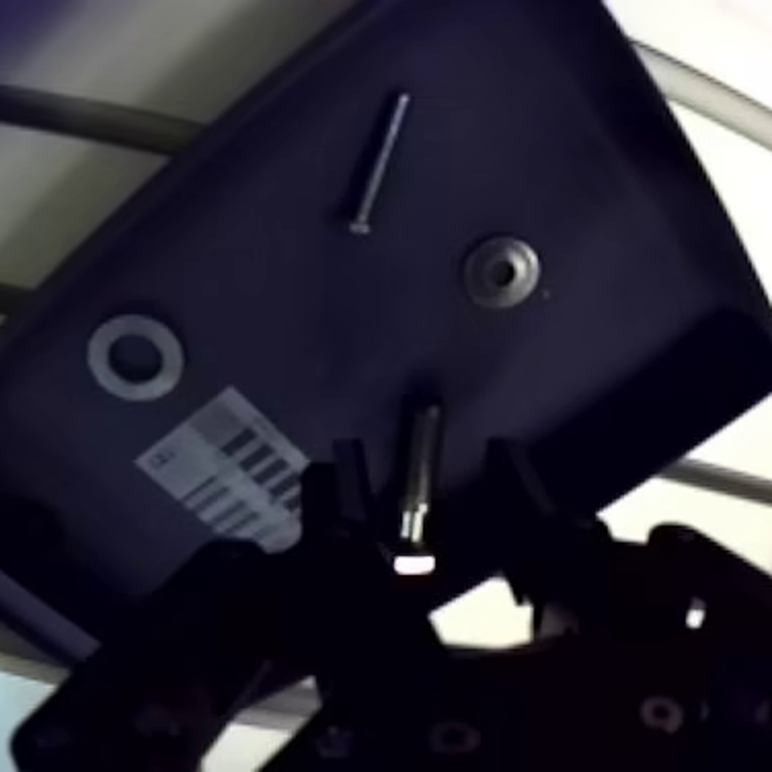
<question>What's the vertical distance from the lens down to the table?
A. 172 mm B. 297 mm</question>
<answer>A</answer>
